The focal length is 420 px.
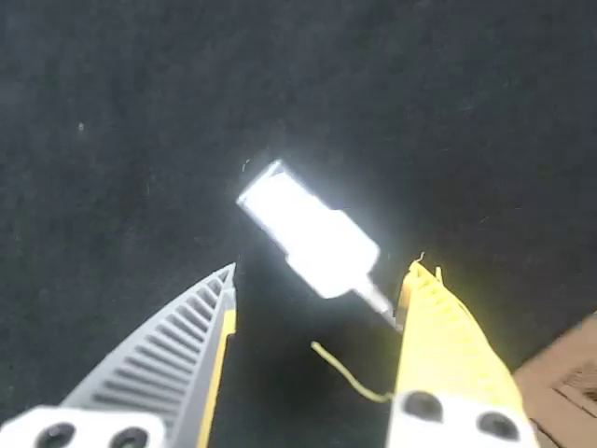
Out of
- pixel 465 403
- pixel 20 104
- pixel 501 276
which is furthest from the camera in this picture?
pixel 501 276

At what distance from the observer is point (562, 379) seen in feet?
0.515

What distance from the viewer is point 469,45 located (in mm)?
147

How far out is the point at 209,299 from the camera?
0.375 ft

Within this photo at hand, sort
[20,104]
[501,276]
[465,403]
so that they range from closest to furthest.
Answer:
1. [465,403]
2. [20,104]
3. [501,276]

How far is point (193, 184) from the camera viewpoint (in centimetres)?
13.7

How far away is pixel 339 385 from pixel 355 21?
12.7 cm

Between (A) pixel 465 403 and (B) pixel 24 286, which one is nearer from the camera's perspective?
(A) pixel 465 403

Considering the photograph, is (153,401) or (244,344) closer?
(153,401)

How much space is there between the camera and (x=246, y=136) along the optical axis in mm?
138

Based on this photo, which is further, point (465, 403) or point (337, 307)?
point (337, 307)

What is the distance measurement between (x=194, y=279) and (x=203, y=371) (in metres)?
0.053

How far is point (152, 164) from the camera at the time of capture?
0.134m

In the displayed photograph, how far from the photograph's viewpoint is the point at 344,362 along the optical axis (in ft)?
0.510

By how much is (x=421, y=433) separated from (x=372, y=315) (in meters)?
0.083

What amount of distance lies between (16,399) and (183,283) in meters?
0.066

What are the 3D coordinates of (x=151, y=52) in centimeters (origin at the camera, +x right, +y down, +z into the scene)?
(-4.2, -5.1, 13.0)

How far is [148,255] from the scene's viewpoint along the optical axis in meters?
0.138

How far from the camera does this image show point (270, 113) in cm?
13.8

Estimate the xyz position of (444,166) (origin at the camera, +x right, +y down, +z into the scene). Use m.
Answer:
(0.056, -0.019, 0.151)

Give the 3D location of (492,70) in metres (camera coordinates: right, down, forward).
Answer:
(0.072, -0.052, 0.150)
